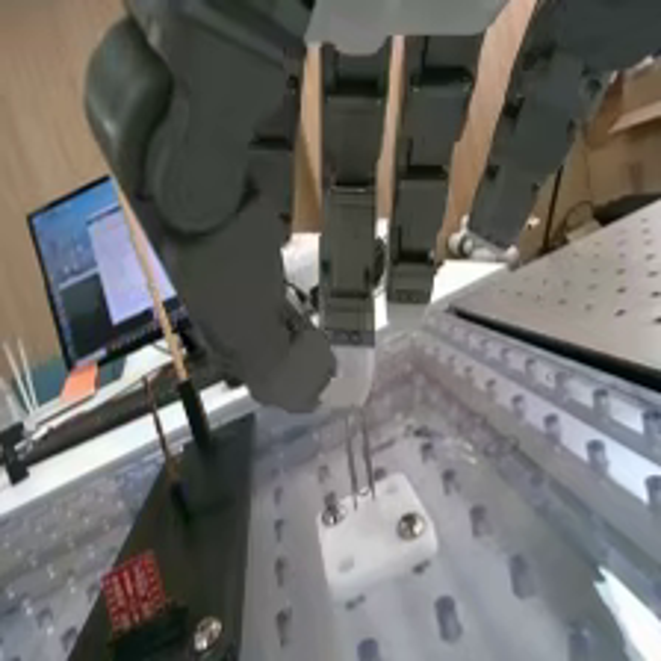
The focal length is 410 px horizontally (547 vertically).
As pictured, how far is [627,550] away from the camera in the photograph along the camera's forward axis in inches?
4.48

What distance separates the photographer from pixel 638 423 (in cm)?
15.4

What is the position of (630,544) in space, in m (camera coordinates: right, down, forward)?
(0.085, 0.047, 0.115)

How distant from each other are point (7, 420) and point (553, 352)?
121.6 cm

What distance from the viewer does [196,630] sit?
5.54 inches

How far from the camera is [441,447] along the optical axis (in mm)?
191

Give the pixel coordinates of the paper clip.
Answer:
(358, 455)

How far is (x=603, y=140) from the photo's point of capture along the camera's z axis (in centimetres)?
276.9

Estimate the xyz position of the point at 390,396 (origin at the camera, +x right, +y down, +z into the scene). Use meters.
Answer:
(0.036, 0.033, 0.261)

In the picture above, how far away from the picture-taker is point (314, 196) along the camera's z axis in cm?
271.3

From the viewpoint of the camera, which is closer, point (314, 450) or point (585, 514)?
point (585, 514)

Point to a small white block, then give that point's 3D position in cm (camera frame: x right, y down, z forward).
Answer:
[370, 538], at (1.3, 5.7, 14.7)

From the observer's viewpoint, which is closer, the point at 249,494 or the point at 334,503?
the point at 334,503

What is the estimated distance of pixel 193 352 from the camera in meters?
1.06

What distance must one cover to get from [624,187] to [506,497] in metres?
3.24

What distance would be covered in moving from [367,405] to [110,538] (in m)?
0.17

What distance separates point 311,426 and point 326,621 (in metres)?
0.14

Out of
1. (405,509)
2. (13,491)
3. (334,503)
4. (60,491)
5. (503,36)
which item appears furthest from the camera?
(503,36)

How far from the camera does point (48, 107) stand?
2.47 m
